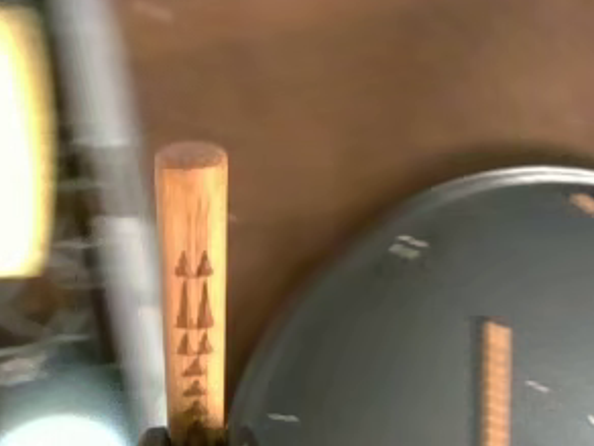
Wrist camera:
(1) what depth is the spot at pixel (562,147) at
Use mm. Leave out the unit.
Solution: 406
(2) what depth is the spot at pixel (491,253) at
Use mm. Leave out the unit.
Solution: 391
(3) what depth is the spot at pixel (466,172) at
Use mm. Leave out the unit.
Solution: 396
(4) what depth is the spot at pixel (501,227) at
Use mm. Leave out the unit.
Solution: 392
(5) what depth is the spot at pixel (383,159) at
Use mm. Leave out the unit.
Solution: 387
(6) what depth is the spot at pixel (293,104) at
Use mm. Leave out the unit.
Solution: 380
